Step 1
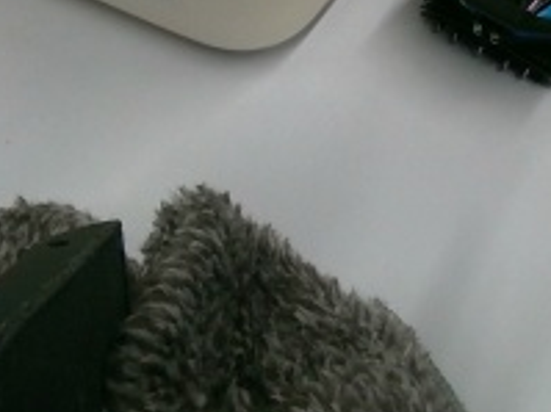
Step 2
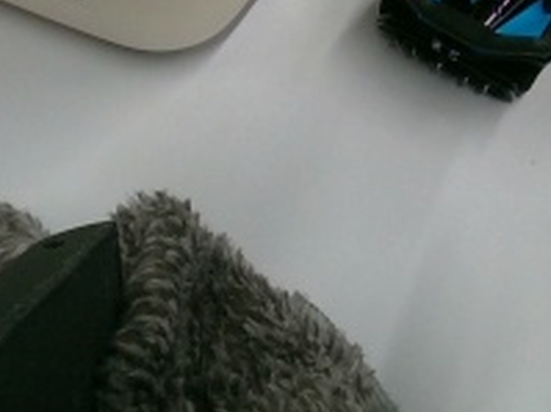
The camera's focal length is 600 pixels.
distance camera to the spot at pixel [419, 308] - 18.2 centimeters
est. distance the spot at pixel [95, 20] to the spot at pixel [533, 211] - 16.2 centimeters
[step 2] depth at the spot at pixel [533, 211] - 20.2 centimeters
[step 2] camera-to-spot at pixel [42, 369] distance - 7.5 centimeters
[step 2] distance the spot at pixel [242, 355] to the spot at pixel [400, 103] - 13.2 centimeters
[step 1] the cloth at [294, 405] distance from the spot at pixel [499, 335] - 8.4 centimeters
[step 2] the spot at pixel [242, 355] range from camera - 12.3 centimeters
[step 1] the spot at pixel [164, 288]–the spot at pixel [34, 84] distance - 15.2 centimeters
